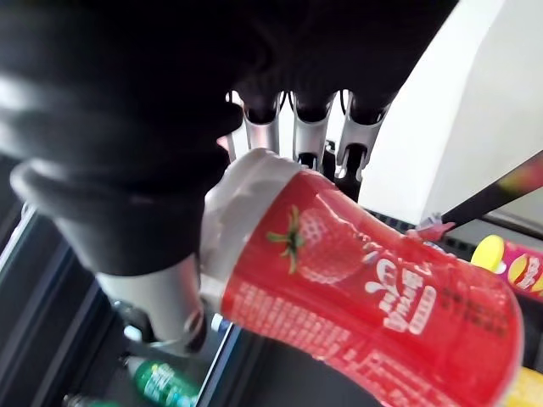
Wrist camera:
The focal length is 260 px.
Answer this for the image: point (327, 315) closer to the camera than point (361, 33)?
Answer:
nope
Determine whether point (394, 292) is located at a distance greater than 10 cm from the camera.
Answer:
nope
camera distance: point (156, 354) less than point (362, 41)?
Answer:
nope
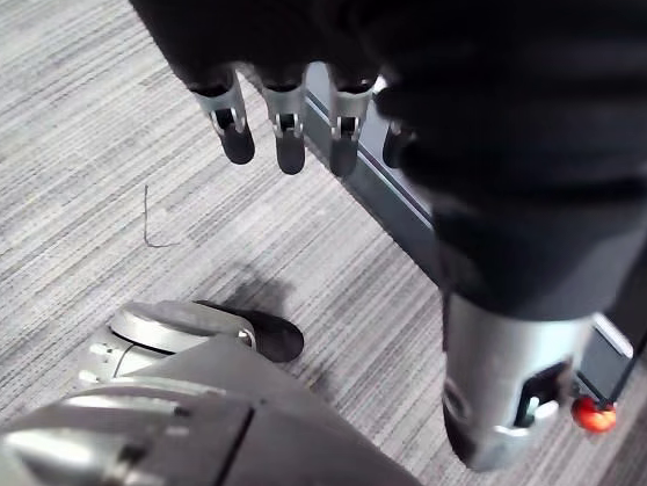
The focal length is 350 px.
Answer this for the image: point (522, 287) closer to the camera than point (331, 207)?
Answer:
yep
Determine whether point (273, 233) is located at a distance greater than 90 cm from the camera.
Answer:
nope
